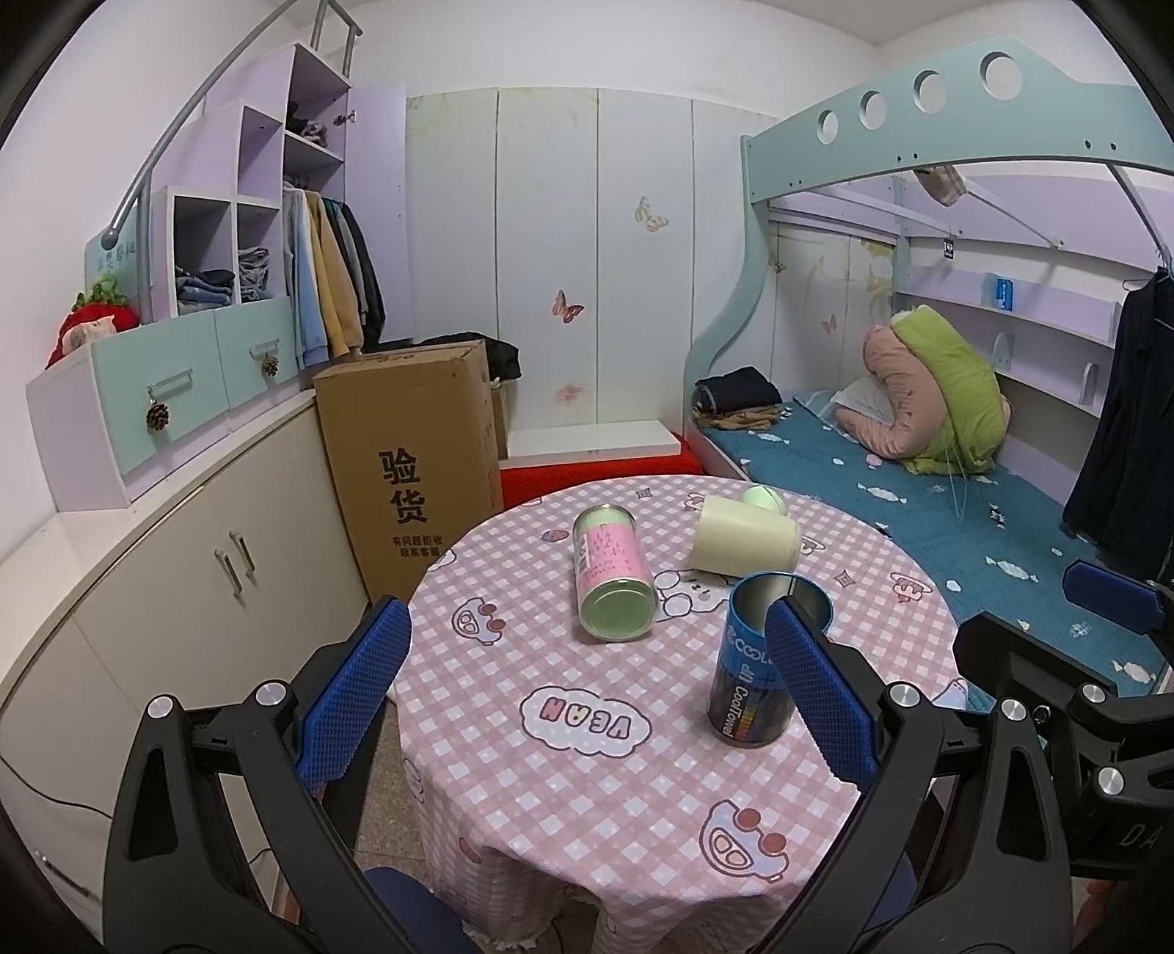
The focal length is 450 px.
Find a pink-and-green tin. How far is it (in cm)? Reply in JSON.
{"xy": [613, 573], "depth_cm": 35.3}
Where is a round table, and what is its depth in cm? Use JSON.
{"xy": [588, 793], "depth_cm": 23.4}
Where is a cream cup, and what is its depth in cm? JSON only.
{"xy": [745, 544], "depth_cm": 40.4}
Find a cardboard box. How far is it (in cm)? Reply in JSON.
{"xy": [419, 463], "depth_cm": 111.3}
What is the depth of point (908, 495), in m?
1.115
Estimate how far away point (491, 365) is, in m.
1.503
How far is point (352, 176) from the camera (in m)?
1.258
